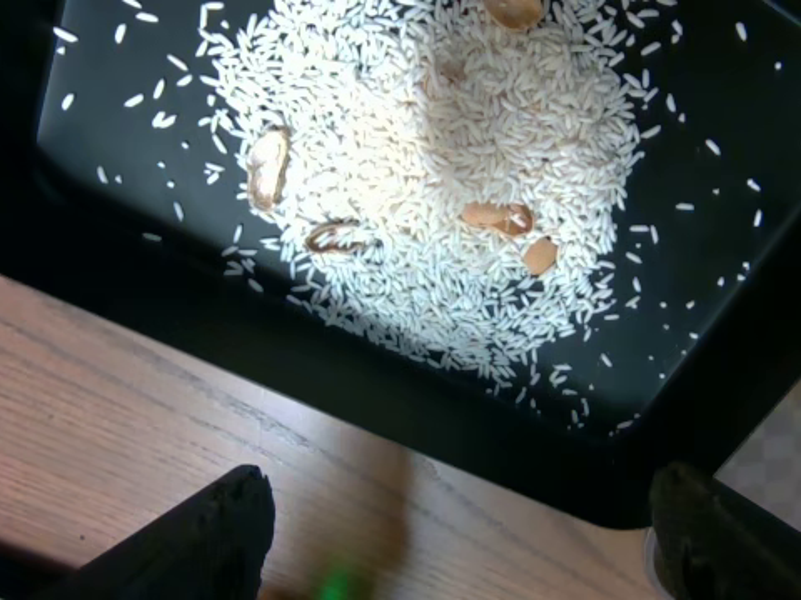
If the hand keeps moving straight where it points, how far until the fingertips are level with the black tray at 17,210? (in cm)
Estimated 10.3 centimeters.

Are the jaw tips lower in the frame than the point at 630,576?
No.

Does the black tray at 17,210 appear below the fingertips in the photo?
No.

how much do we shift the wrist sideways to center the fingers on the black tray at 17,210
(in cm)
Roughly 14.7 centimeters left for the black tray at 17,210.

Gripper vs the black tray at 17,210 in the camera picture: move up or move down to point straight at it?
It's up.

